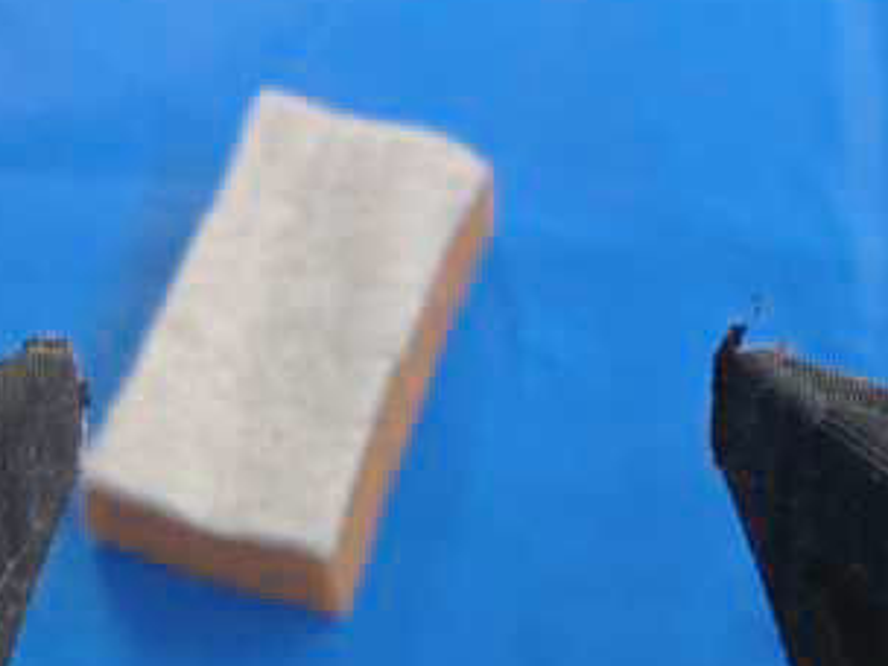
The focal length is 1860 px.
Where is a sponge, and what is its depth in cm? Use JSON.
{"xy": [246, 448], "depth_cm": 36.9}
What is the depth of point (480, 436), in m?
0.401
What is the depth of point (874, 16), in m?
0.458
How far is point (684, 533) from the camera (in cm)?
38.7
